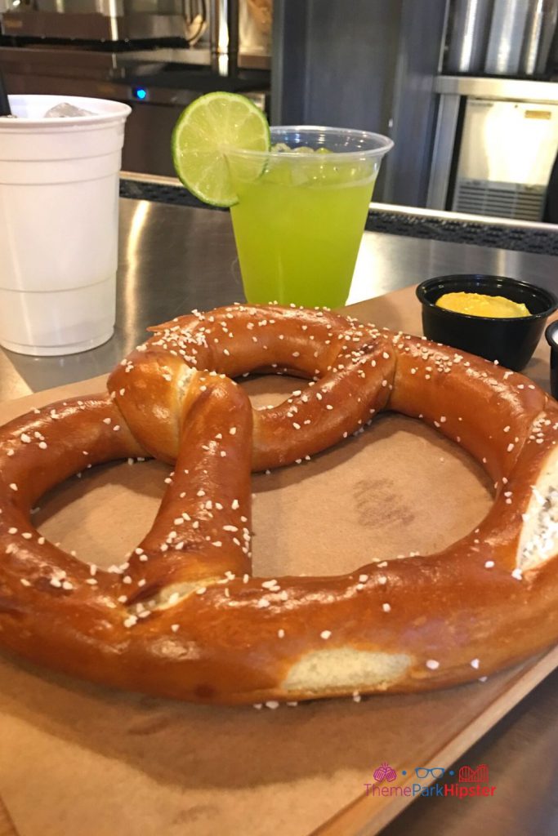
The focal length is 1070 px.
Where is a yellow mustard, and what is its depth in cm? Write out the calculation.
Position in the image: (482, 305)
Endpoints: (438, 300), (529, 311)
Size in pixels = √((529 − 438)² + (311 − 300)²) = 92 px
Physical size ≈ 4.5 cm
Distance from the camera = focal length × physical size ÷ size in pixels = 1070 × 4.5 ÷ 92 = 52.3 cm
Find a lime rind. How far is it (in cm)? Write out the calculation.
Position in the image: (214, 142)
Endpoints: (194, 194), (238, 95)
Size in pixels = √((238 − 194)² + (194 − 95)²) = 108 px
Physical size ≈ 5.4 cm
Distance from the camera = focal length × physical size ÷ size in pixels = 1070 × 5.4 ÷ 108 = 53.5 cm
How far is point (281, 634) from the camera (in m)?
0.360
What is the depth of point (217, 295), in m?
0.618
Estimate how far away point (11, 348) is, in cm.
54.3
